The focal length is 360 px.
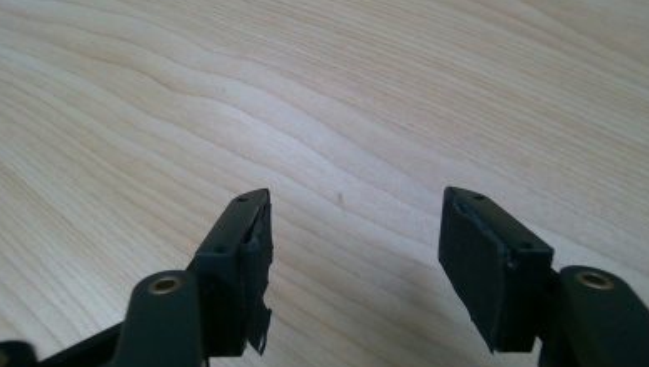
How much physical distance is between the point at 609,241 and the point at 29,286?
0.678ft

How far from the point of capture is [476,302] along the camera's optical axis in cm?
7.8

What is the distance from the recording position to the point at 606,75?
5.96 inches

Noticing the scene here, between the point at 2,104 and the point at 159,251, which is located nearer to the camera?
the point at 159,251

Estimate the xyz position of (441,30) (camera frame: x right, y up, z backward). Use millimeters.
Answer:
(55, 71, -170)

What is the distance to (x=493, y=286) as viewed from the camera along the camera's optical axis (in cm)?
7.1

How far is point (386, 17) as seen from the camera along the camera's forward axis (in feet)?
0.582

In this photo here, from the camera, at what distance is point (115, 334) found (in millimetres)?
64

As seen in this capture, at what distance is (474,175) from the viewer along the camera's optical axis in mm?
137

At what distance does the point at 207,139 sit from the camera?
6.07 inches

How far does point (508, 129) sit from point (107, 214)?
16.2 cm

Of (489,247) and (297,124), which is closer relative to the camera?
(489,247)

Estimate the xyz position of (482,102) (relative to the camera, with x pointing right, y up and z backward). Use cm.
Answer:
(6.6, 3.4, -15.1)

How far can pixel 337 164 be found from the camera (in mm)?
144

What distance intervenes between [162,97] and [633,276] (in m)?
0.195

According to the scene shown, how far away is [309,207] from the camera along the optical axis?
136 mm

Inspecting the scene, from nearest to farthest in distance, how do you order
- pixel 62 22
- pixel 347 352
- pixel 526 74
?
pixel 347 352 → pixel 526 74 → pixel 62 22

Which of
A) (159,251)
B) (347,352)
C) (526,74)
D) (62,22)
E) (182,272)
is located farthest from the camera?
(62,22)

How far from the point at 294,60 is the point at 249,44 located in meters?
0.026

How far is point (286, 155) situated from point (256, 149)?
0.013 metres

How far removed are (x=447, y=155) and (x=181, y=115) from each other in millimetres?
115

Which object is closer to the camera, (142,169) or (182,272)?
(182,272)

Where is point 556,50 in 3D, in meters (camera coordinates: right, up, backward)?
(0.102, 0.059, -0.159)
